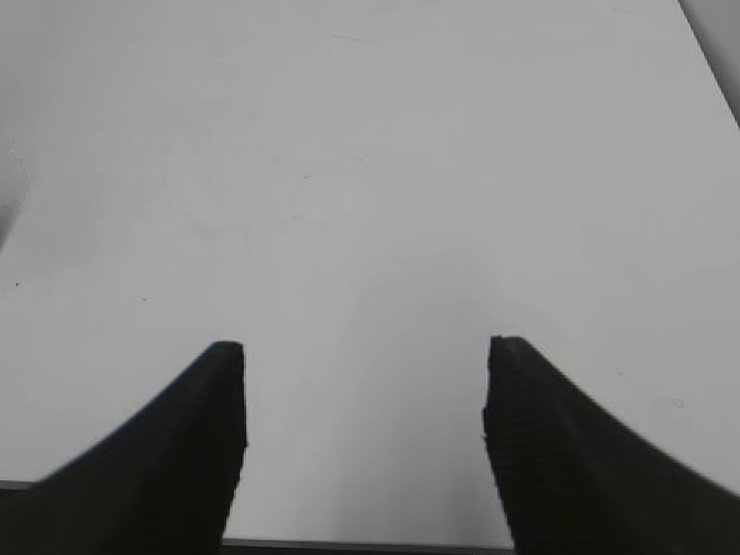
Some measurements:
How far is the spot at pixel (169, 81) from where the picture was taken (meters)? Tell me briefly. Looks like 0.510 m.
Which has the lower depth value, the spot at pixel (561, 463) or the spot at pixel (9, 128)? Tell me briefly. The nearer one is the spot at pixel (561, 463).
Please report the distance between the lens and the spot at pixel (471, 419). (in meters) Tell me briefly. It's 0.351 m away.
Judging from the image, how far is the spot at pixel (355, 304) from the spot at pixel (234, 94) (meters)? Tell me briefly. roughly 0.228 m
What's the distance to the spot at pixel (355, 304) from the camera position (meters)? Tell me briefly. Somewhere near 0.392 m.
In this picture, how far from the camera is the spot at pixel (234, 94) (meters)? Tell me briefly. It's 0.505 m away.
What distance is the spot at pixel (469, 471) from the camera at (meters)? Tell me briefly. About 0.335 m from the camera.
